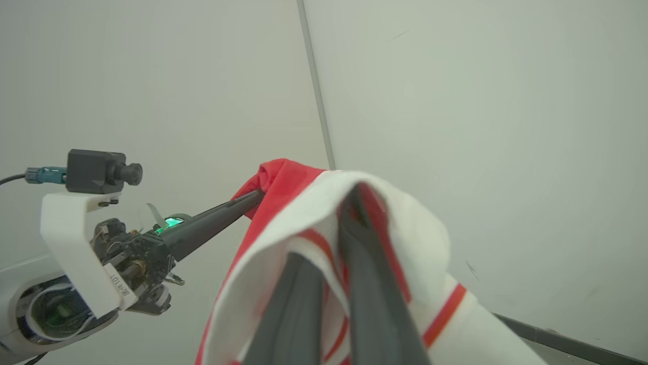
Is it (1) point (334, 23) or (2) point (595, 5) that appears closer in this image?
(2) point (595, 5)

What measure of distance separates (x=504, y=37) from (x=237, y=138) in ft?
2.33

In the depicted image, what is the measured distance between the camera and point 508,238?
2.108ft

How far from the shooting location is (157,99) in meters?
0.65

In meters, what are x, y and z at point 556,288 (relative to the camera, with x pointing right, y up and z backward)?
(0.567, -0.254, -0.582)

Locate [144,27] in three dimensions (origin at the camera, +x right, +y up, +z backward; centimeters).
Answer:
(-42.6, 36.9, -63.2)

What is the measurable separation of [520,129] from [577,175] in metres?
0.15

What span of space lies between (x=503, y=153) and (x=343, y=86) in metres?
0.55

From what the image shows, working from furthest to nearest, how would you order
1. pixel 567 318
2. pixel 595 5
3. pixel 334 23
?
pixel 334 23 → pixel 567 318 → pixel 595 5

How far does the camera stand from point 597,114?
47.3cm

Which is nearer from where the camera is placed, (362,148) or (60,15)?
(60,15)

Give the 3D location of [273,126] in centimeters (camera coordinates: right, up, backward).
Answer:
(-17.1, 19.5, -91.8)

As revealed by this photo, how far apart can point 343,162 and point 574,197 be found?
0.68 m

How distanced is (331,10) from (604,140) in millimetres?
826

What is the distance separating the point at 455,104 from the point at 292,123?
53.7 centimetres

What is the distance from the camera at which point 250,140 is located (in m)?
0.83

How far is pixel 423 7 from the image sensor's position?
2.200ft

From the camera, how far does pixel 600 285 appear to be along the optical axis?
517mm

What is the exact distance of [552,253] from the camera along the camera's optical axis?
57.8 centimetres

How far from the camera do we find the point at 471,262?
73.0 centimetres

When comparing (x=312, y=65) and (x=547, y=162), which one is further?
(x=312, y=65)

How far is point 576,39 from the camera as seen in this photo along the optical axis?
469mm

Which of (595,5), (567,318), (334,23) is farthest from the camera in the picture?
(334,23)
